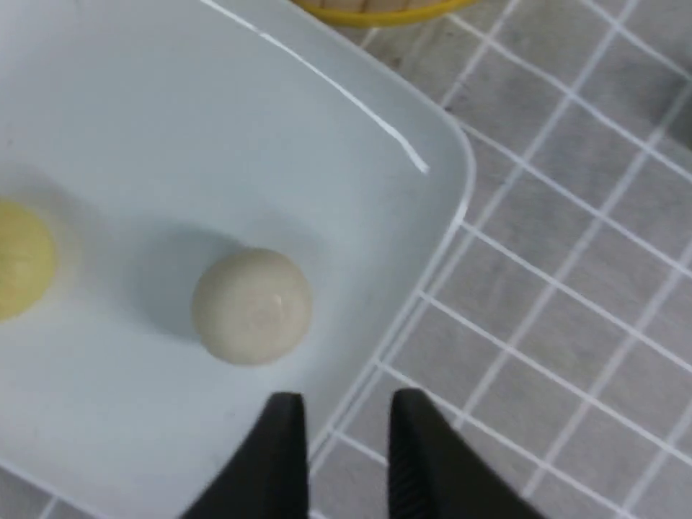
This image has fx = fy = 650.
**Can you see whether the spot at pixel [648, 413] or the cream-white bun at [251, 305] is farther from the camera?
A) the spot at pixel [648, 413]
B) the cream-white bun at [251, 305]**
A) the spot at pixel [648, 413]

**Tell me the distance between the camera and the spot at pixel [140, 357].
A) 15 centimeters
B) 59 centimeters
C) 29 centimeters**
C) 29 centimeters

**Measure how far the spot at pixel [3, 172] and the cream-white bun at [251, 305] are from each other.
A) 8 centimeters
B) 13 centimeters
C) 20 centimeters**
B) 13 centimeters

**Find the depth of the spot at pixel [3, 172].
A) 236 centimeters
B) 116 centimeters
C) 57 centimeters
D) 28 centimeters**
D) 28 centimeters

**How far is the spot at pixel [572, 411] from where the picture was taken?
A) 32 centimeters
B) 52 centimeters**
A) 32 centimeters

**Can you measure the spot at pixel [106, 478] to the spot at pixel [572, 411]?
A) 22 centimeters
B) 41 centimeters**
A) 22 centimeters

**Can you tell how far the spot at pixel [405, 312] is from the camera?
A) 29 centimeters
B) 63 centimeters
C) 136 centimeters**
A) 29 centimeters

